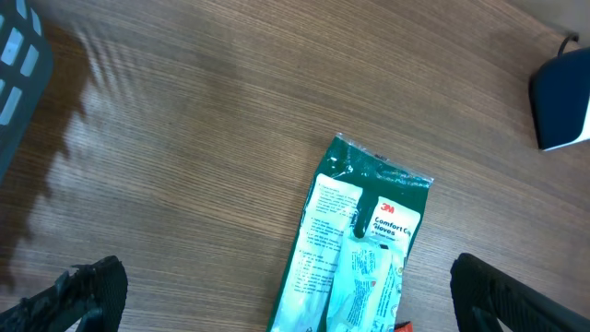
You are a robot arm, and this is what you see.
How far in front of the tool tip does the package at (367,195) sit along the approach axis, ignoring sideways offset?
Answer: 200 mm
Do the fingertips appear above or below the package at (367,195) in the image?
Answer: Below
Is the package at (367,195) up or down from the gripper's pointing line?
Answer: Down
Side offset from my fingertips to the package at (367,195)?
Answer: Right by 75 mm
